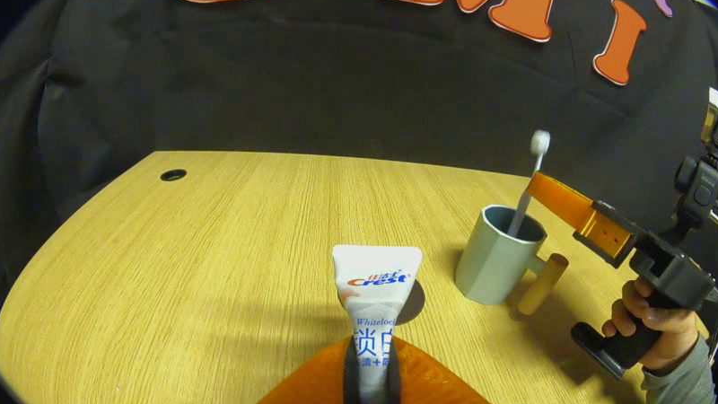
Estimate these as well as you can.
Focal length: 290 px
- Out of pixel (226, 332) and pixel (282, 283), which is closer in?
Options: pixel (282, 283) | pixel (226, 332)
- pixel (226, 332)
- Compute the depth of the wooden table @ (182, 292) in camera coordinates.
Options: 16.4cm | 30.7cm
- 30.7cm
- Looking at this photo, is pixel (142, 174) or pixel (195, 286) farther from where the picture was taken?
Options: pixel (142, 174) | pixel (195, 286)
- pixel (142, 174)
